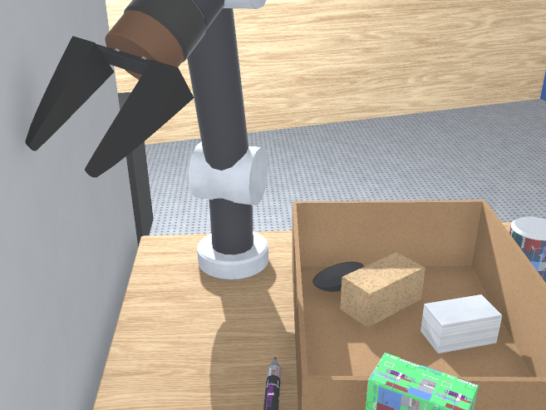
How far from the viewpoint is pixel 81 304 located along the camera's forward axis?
0.706 meters

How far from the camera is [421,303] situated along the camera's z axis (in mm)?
878

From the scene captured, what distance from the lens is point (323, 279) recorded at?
932mm

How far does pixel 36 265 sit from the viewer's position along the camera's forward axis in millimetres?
557

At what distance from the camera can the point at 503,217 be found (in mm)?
2745

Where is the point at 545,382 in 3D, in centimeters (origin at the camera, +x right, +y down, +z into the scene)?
(26.1, 17.1, 56.8)

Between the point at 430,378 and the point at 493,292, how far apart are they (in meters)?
0.415

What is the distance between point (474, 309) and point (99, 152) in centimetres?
54.0

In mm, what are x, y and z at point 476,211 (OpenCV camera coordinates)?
(318, 11, 928)

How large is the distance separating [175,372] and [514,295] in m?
0.463

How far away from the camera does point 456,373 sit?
0.744 metres

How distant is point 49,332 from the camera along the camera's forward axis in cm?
58.5

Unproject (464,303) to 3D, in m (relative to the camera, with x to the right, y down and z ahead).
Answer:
(0.260, 0.133, 0.800)

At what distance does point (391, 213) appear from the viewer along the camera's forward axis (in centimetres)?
93.0

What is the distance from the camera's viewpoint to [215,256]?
3.095ft

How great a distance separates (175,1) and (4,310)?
1.021ft

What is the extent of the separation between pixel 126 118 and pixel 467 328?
522 mm
